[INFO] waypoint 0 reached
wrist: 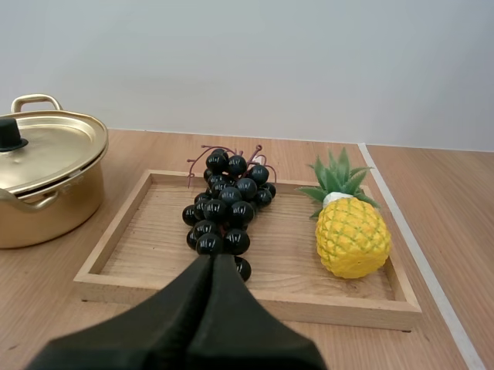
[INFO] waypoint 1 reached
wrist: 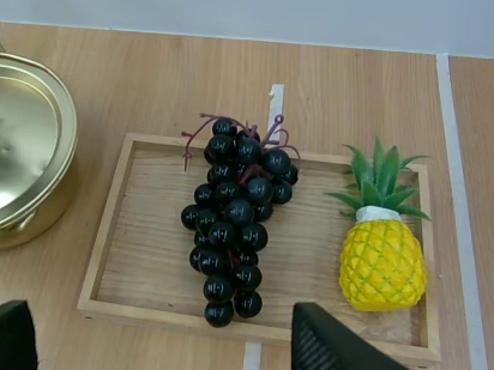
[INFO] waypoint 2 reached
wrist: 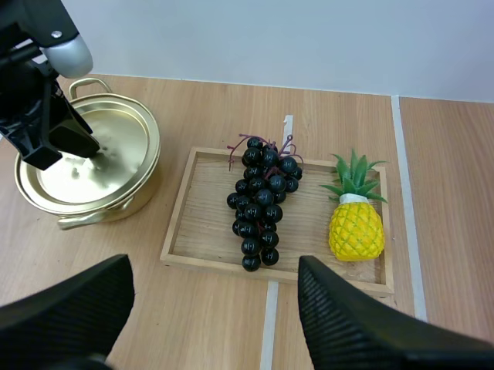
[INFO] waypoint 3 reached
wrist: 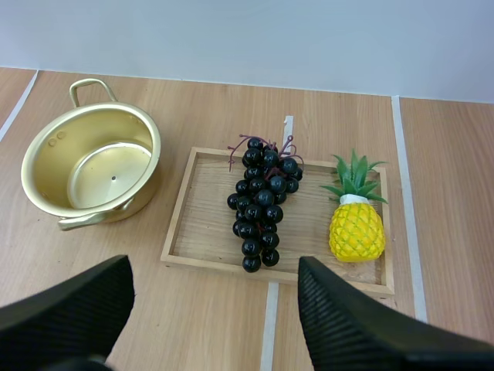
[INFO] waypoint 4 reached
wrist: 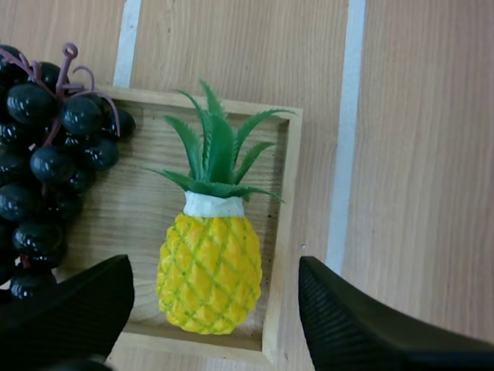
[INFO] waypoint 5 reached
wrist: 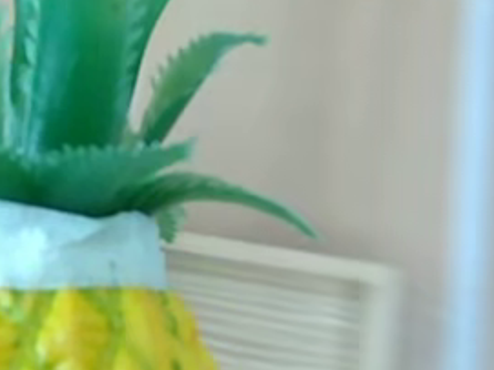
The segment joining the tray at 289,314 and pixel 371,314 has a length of 0.033m.
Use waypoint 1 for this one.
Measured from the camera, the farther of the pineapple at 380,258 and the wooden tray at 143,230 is the wooden tray.
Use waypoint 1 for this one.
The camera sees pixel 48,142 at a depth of 0.347m.
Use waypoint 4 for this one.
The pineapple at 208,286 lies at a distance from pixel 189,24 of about 0.183m.
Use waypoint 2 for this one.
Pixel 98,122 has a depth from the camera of 0.377m.
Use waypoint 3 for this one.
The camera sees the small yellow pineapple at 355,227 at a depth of 0.309m.
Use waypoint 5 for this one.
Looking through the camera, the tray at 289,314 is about 0.296m away.
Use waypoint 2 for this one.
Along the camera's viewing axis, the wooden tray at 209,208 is 0.387m out.
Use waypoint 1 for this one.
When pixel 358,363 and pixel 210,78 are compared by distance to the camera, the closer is pixel 358,363.
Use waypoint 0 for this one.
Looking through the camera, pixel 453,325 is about 0.233m away.
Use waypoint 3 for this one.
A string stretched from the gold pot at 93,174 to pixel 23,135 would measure 0.160m.
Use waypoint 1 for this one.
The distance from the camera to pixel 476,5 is 0.437m.
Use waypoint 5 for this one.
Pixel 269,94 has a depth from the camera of 0.334m.
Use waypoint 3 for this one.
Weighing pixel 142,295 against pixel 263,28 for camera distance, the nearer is pixel 142,295.
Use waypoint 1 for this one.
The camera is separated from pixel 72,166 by 0.377m.
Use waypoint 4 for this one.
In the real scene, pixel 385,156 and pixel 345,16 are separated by 0.104m, point to point.
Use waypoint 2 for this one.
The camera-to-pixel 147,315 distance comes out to 0.338m.
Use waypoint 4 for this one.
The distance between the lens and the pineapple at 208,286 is 0.142m.
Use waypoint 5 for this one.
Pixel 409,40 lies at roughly 0.346m from the camera.
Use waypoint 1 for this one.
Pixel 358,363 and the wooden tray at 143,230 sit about 0.317m from each other.
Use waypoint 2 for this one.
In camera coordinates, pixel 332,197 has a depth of 0.387m.
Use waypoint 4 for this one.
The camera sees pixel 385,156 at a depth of 0.208m.
